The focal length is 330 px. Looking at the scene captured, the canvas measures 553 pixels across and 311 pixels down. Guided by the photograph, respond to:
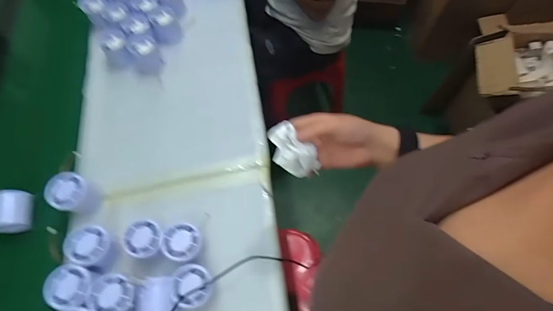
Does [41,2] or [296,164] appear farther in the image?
[41,2]

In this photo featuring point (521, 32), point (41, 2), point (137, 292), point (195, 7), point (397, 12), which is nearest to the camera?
point (137, 292)

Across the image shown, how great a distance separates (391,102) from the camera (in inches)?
63.28

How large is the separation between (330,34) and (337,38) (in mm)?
30

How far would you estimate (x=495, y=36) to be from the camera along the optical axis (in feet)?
3.513

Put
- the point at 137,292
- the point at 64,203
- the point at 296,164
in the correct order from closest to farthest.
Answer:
1. the point at 296,164
2. the point at 137,292
3. the point at 64,203

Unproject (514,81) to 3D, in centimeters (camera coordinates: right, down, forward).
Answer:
(80.7, -25.2, 106.4)

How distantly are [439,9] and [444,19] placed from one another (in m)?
0.058

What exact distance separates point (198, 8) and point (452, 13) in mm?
1160

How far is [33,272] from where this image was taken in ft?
3.173

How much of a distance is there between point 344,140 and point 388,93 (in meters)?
1.360

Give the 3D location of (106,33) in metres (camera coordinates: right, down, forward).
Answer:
(-0.337, -0.243, 0.673)

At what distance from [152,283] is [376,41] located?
1.593 metres

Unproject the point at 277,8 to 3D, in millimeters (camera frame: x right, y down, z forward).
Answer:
(4, -426, 948)

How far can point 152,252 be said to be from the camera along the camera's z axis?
1.609 ft

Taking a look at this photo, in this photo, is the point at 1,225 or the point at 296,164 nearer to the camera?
the point at 296,164

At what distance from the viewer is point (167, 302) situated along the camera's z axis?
0.470 m

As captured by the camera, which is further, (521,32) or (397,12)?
(397,12)

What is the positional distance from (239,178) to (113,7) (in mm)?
454

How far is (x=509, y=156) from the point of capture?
0.594 ft

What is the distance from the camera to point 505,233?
155 mm

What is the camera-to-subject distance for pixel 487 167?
18.7cm

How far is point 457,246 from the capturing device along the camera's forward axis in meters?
0.166
